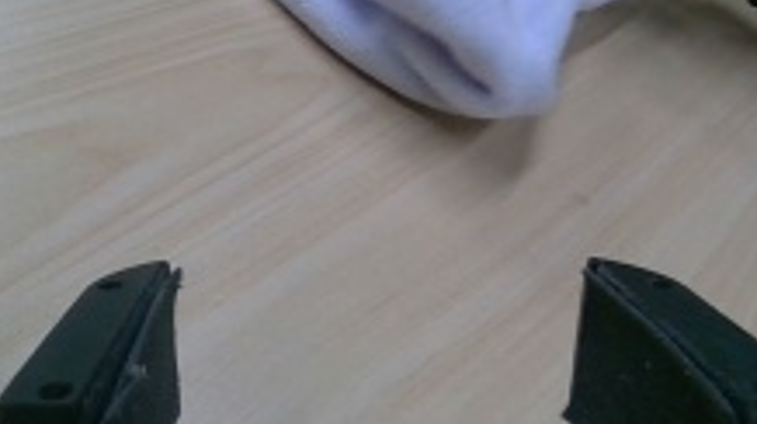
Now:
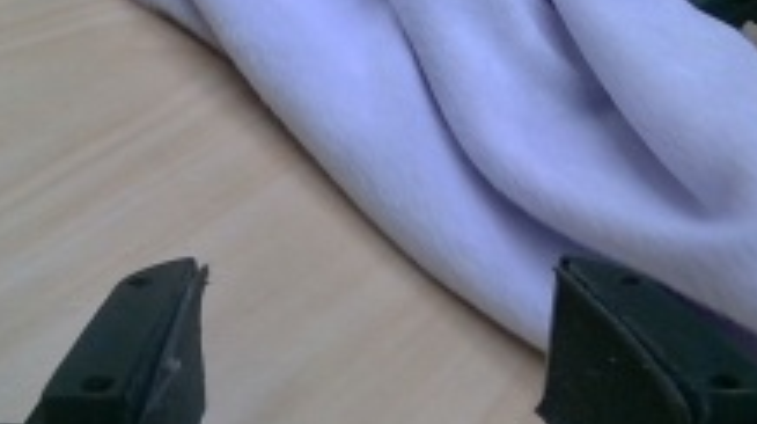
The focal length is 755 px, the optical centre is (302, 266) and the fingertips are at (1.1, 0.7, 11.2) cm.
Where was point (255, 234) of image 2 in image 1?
[372, 243]
